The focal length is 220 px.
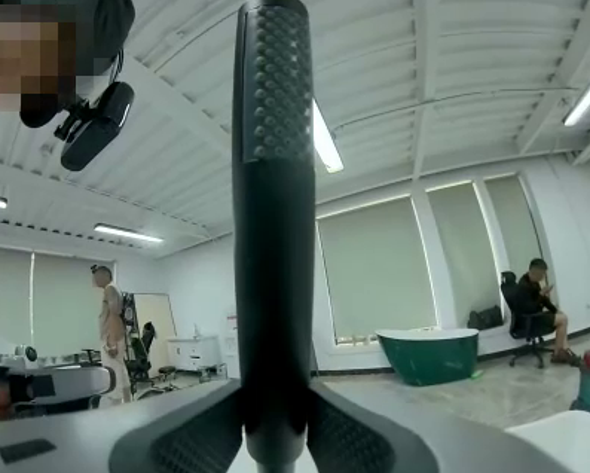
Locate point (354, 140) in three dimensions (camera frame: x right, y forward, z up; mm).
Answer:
(776, 2854, 1252)

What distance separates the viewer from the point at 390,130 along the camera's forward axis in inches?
106.60

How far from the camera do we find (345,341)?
3.500m

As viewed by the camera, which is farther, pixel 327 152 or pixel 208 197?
pixel 208 197

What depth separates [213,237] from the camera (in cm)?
451.8

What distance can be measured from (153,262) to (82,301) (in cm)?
194.7

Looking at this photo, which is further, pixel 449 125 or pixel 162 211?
pixel 162 211

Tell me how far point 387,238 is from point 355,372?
2254 millimetres

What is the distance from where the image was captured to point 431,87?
1788 mm

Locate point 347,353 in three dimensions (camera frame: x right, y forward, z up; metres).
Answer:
(0.883, 3.325, -1.874)

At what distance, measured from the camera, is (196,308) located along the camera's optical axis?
14.804 ft

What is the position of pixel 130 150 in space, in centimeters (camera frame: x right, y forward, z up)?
(-187.3, 218.2, 106.0)

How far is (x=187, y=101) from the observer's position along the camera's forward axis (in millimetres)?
1811

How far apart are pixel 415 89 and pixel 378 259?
247.3cm

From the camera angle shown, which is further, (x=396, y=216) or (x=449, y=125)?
(x=396, y=216)

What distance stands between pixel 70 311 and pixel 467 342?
6.828 m

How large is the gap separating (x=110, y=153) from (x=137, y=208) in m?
1.277

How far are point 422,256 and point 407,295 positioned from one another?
658 millimetres

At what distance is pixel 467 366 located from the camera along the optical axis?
7.049 ft

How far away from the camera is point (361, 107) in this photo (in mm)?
2349

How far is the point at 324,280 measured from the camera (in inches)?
149.94
